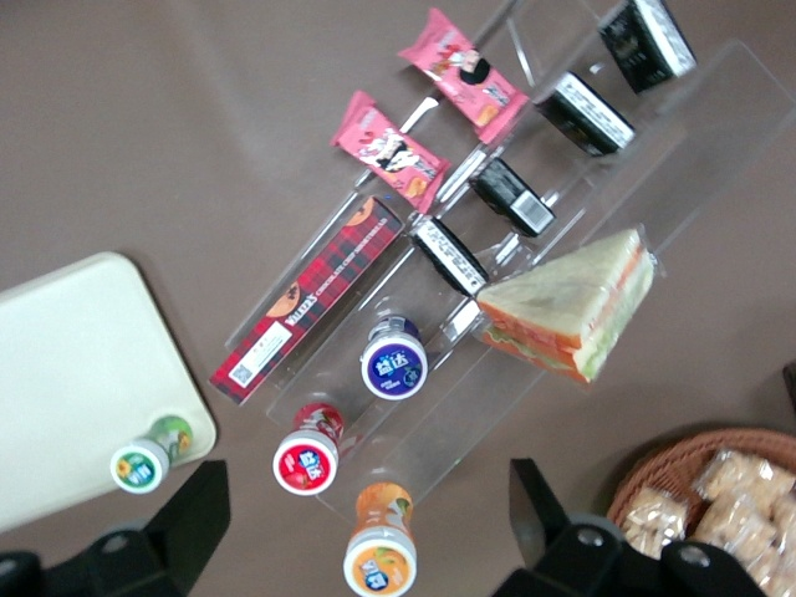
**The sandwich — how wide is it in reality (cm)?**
About 12.4 centimeters

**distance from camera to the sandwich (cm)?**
About 31.7 centimeters

